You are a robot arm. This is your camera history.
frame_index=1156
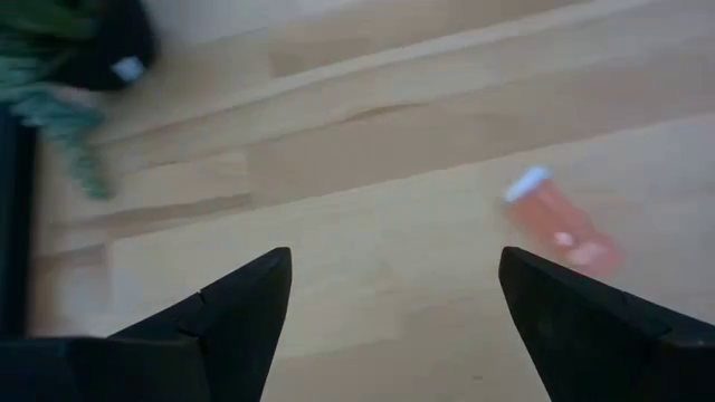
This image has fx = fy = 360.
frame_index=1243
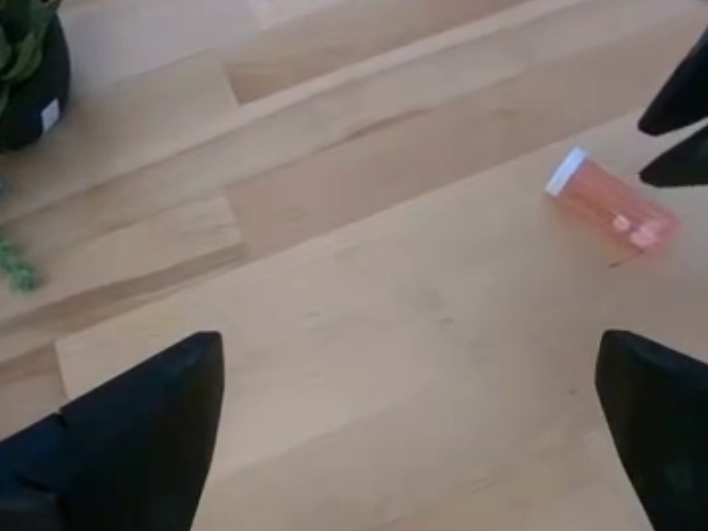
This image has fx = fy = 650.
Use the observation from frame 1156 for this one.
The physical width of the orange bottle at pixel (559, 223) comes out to three centimetres.
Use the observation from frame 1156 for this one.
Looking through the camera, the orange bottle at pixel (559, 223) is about twenty-one centimetres away.
